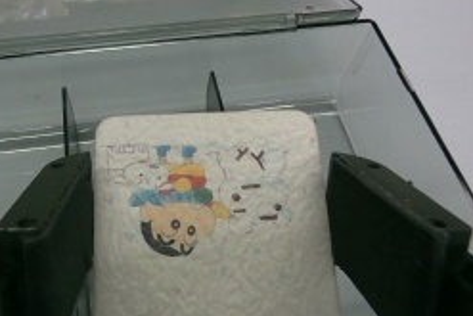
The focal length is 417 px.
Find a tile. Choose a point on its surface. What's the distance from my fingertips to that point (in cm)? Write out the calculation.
Where the fingertips would meet: at (211, 181), depth ≈ 11.4 cm
Tile: at (215, 230), depth ≈ 8.9 cm
Ahead = object depth − fingertip depth = 8.9 − 11.4 = -2.5 cm
Right of the fingertips ≈ -0.1 cm
Down from the fingertips ≈ 0.9 cm
Straight-line distance = √(ahead² + right² + down²) = √((-2.5)² + (-0.1)² + 0.9²) = 2.7 cm
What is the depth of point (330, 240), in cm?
9.0
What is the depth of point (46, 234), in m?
0.067
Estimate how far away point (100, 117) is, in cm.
18.2
